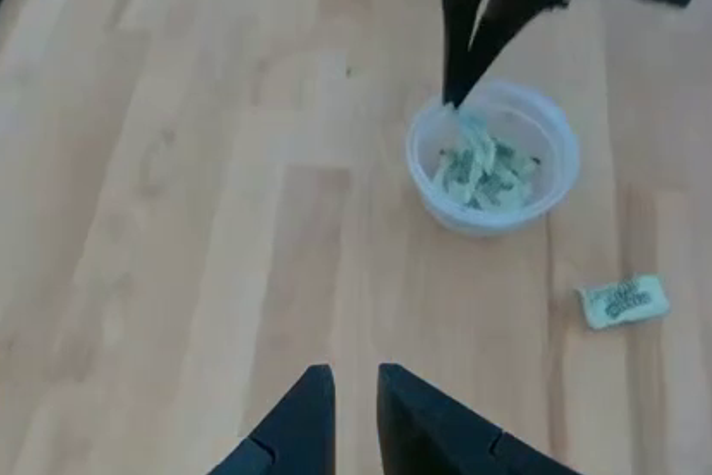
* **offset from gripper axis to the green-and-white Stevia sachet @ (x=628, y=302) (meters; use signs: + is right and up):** 0.204, -0.078
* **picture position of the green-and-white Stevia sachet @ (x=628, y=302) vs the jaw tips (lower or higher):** higher
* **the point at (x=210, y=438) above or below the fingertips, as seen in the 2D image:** below
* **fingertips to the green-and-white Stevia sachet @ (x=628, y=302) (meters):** 0.323
